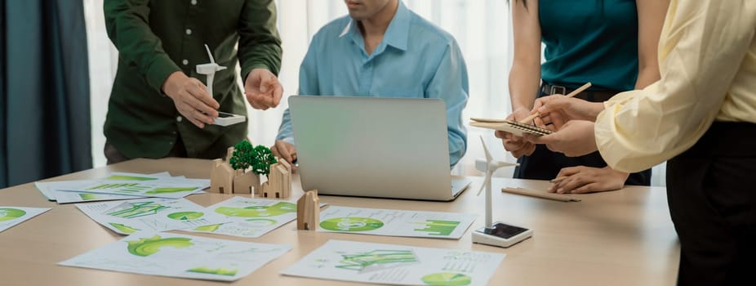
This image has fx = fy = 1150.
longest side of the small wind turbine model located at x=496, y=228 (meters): 0.20
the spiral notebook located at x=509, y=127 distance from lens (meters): 2.17
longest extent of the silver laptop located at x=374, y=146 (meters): 0.38
